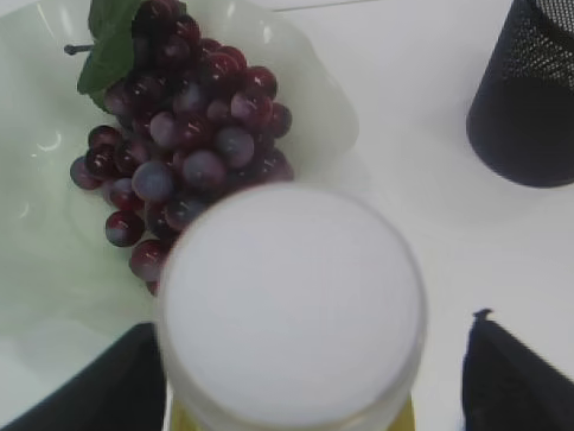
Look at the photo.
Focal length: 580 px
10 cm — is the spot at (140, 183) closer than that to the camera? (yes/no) No.
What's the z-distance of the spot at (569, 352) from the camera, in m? About 0.29 m from the camera.
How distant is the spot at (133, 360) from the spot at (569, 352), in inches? Around 10 in.
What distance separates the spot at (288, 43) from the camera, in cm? It's 33 cm away.
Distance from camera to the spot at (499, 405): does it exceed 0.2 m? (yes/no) No.
